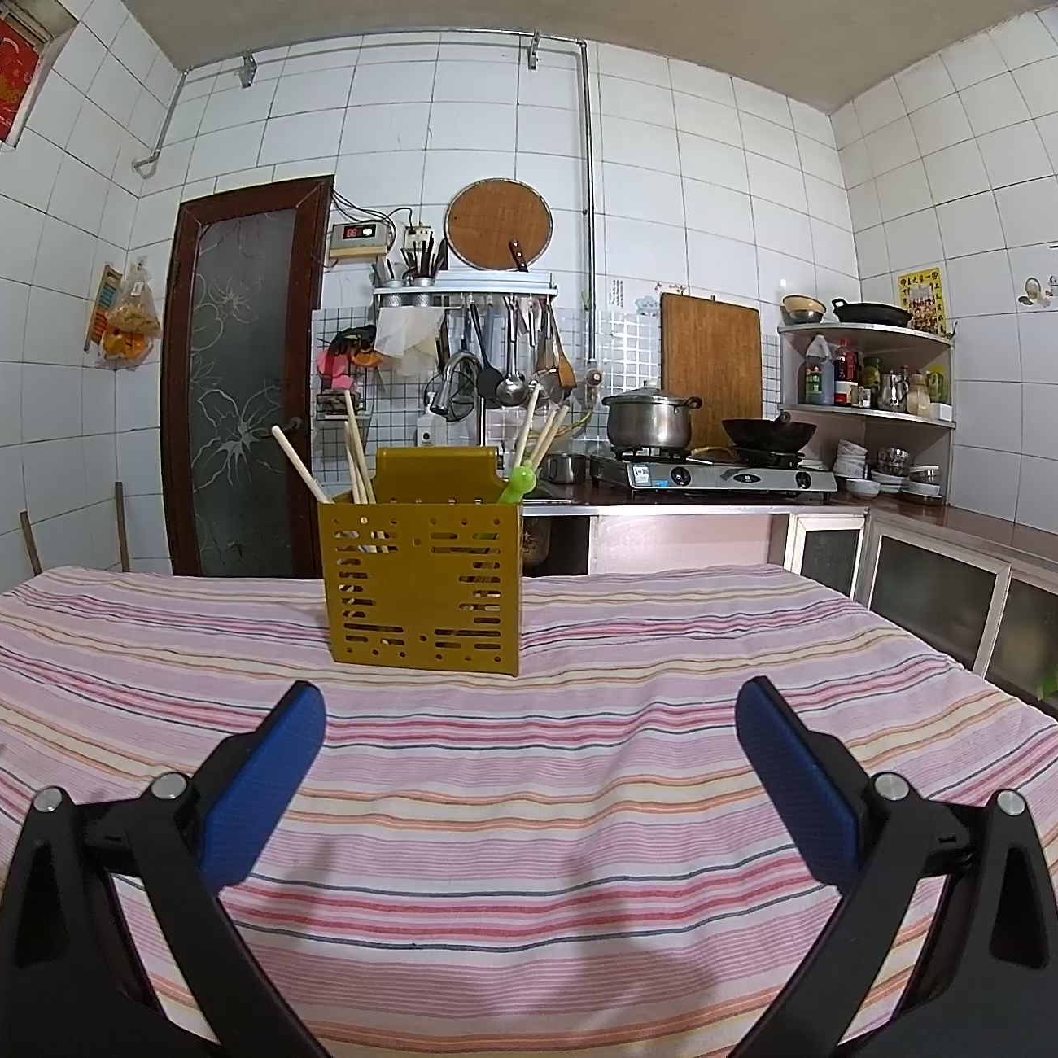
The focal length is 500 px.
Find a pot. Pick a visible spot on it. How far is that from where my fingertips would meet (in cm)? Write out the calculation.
Where the fingertips would meet: pixel (532, 672), depth ≈ 12.9 cm
Pot: pixel (649, 420), depth ≈ 131.0 cm
Forward = object depth - fingertip depth = 131.0 - 12.9 = 118.1 cm
Right of the fingertips ≈ 32.7 cm
Down from the fingertips ≈ -34.5 cm
Distance = √(forward² + right² + down²) = √(118.1² + 32.7² + (-34.5)²) = 127.3 cm
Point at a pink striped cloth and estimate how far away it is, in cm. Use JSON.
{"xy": [649, 733], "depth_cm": 27.7}
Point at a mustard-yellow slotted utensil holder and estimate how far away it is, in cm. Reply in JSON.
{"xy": [425, 588], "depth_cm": 36.0}
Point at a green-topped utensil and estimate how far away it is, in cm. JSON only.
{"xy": [520, 483], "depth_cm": 34.1}
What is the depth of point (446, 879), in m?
0.174
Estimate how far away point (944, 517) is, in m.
1.154
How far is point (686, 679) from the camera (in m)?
0.341
